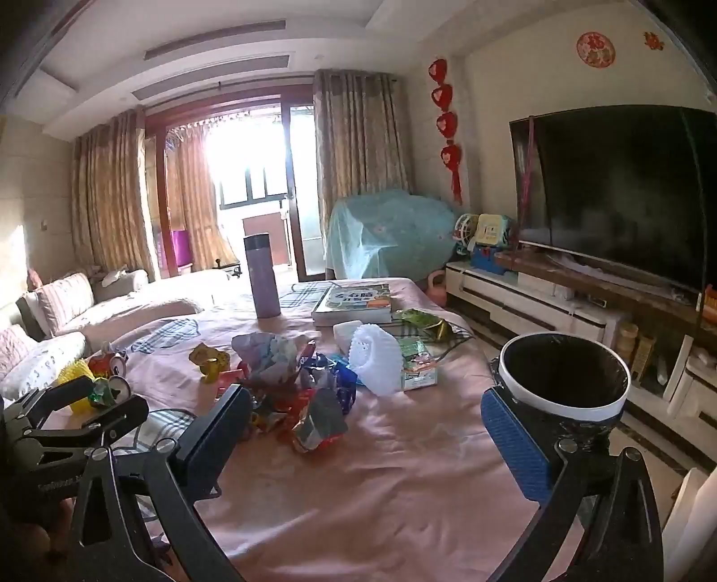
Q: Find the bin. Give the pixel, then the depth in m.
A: (565, 381), 0.36 m
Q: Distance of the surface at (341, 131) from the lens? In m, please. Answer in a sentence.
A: The surface at (341, 131) has a depth from the camera of 2.24 m.
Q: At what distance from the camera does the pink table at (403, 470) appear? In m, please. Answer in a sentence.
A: The distance between the lens and the pink table at (403, 470) is 0.22 m.
